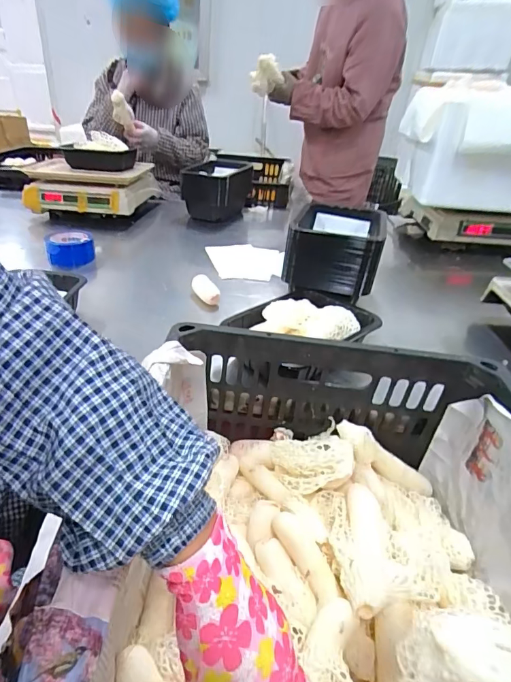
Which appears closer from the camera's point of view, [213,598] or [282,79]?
[213,598]

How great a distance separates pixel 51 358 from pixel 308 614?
339 mm

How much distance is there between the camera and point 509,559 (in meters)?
0.427

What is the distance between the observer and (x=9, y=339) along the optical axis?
21.2 centimetres

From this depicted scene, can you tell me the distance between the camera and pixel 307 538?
17.08 inches

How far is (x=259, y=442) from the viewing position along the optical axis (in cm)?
55.7

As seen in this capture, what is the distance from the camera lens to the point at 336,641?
0.349 metres

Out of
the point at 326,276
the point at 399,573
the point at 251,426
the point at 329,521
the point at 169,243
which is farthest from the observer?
the point at 169,243

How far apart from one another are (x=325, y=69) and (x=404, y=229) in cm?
71.8

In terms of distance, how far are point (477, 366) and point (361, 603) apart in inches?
11.43

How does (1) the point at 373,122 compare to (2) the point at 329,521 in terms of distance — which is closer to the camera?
(2) the point at 329,521

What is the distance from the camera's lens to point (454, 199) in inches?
43.81

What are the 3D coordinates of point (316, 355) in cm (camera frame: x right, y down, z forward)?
(6.8, 2.0, 50.8)

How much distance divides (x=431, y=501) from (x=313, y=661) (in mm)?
259

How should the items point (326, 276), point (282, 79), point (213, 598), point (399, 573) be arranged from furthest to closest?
point (282, 79) → point (326, 276) → point (399, 573) → point (213, 598)

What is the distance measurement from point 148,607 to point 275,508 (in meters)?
0.171

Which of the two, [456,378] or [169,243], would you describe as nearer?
[456,378]

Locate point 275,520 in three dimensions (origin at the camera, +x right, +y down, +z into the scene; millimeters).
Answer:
(19, 201, 450)

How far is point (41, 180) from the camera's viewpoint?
1083 mm

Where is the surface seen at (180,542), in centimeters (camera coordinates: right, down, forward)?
(-4.5, 11.7, 22.6)

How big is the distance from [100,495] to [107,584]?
0.071 meters

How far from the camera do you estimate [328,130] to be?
1478mm

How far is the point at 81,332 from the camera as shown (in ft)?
0.780
